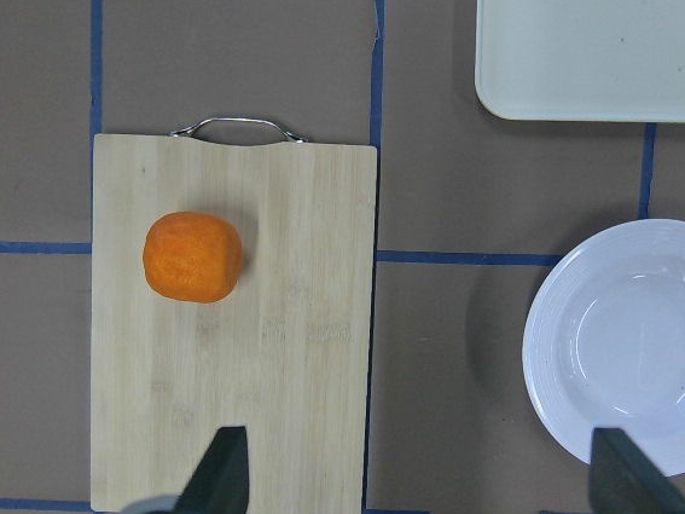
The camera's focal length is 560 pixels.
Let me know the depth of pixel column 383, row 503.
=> It's about 0.514 m away.
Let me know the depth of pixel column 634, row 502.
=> It's about 0.120 m away.
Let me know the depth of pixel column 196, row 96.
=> It's about 0.489 m away.
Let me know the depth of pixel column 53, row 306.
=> It's about 0.505 m away.
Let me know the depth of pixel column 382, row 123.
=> It's about 0.487 m away.
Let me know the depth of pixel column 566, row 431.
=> It's about 0.473 m away.
